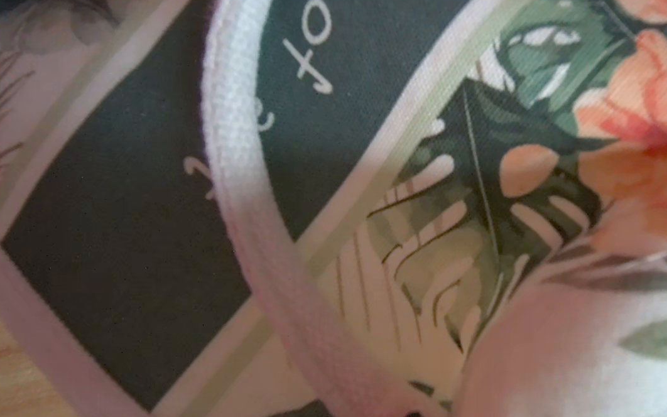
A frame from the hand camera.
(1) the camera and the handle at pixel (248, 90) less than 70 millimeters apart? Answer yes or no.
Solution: no
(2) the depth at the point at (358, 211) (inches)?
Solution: 6 inches
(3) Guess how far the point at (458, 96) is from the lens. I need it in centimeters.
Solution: 13 centimeters
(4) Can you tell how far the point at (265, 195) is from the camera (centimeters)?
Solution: 14 centimeters
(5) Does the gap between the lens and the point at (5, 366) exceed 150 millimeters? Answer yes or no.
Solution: yes
